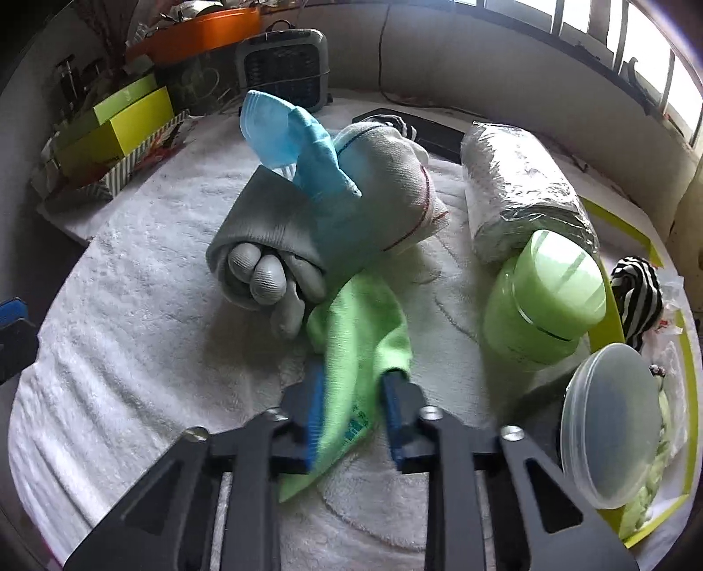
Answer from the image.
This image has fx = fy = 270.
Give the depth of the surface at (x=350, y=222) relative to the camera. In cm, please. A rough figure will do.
13 cm

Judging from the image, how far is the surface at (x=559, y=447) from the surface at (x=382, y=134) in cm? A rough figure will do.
16 cm

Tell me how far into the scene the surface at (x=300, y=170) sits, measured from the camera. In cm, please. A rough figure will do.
13 cm

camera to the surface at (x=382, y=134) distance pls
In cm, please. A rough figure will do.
13 cm

